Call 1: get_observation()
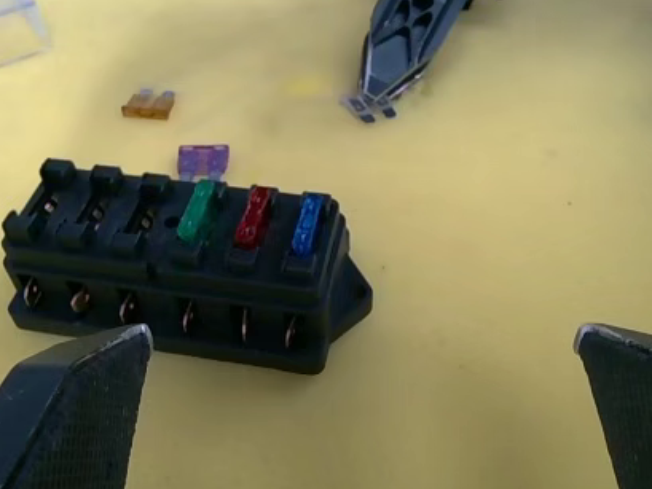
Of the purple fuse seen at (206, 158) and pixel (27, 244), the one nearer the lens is pixel (27, 244).
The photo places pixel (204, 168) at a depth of twenty-three centimetres.
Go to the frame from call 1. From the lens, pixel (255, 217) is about seventeen centimetres away.
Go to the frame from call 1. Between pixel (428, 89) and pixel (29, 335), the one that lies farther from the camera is pixel (428, 89).
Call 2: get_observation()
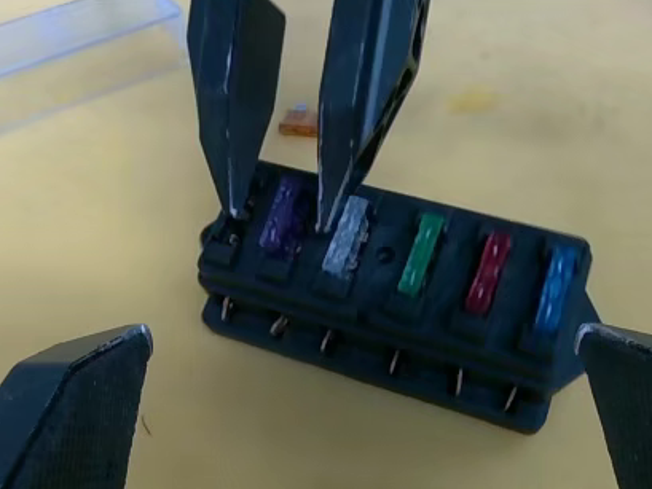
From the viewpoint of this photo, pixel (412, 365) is sixteen centimetres away.
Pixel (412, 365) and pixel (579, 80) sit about sixteen centimetres from each other.
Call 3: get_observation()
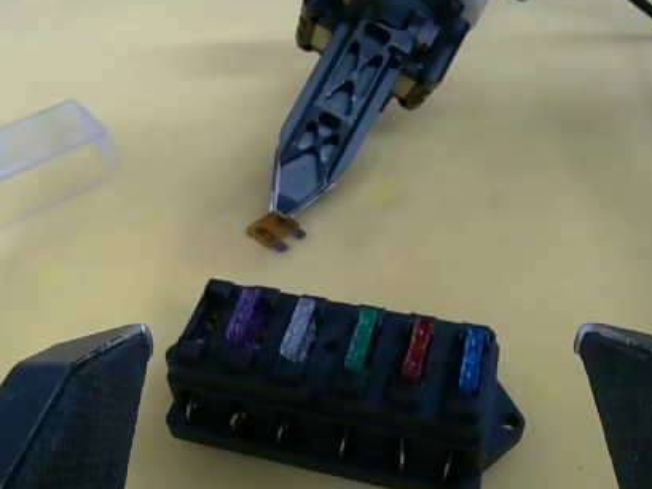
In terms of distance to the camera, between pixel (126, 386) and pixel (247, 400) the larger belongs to pixel (247, 400).
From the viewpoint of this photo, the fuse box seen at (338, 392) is sixteen centimetres away.
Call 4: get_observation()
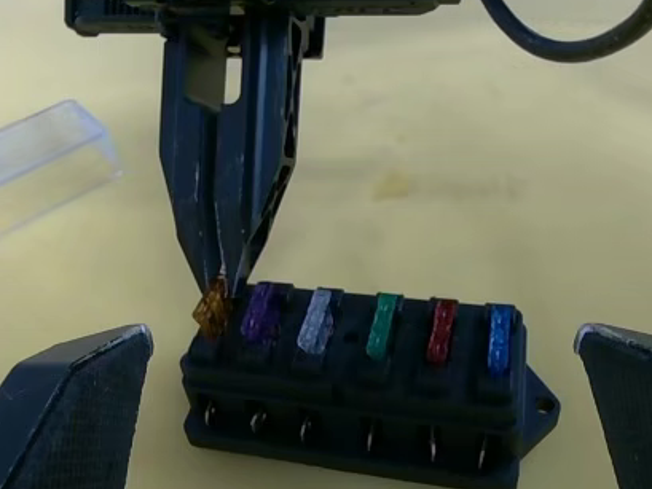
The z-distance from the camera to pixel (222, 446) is seventeen centimetres.
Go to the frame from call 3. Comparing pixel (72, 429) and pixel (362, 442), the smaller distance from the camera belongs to pixel (72, 429).
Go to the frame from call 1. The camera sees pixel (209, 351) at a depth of seventeen centimetres.
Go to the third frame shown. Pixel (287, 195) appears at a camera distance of twenty-four centimetres.
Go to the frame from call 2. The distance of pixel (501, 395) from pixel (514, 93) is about fourteen centimetres.
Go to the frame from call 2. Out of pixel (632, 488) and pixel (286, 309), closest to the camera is pixel (632, 488).
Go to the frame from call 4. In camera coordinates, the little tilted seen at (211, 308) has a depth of seventeen centimetres.
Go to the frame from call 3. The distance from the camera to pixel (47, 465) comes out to six centimetres.
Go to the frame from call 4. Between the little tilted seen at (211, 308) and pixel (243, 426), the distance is three centimetres.
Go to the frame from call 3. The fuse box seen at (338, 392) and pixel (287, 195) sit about ten centimetres from each other.
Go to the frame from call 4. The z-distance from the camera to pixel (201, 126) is seventeen centimetres.
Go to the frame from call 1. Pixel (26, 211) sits eighteen centimetres from the camera.
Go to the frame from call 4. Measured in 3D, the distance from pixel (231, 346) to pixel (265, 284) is two centimetres.
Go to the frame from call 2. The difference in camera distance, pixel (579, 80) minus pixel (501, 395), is ten centimetres.
